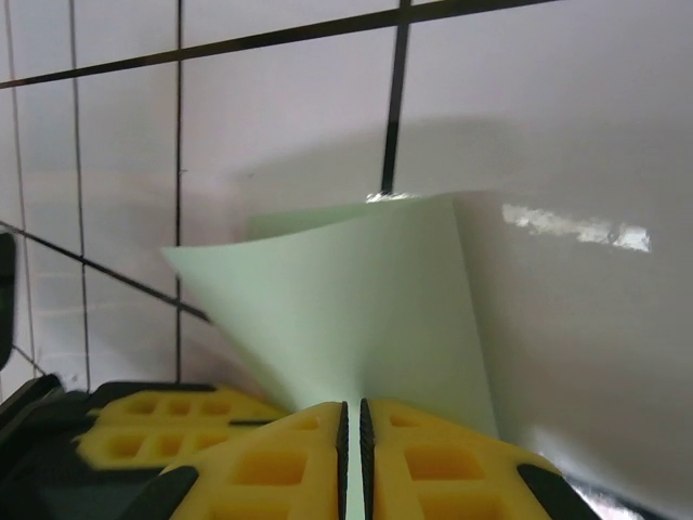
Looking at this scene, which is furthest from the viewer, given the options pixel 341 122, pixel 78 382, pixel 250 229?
pixel 78 382

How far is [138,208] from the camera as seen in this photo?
0.196 metres

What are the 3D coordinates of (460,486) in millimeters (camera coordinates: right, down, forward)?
(16, 30, 58)

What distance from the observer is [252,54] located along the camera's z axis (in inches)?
5.43

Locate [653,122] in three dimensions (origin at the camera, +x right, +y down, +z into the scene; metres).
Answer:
(0.055, -0.026, 0.076)

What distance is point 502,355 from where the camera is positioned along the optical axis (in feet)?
0.323

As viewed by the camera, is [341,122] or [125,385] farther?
[125,385]

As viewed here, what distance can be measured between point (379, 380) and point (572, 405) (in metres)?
0.047

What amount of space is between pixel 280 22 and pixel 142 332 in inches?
6.06

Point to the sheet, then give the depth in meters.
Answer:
(357, 314), 0.116 meters

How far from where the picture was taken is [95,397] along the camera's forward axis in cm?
14.1

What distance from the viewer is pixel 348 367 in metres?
0.123

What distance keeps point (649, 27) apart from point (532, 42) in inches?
0.78

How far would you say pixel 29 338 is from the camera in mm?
322

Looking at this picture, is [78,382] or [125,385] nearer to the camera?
[125,385]

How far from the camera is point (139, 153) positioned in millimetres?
190

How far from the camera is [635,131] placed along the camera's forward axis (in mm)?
78
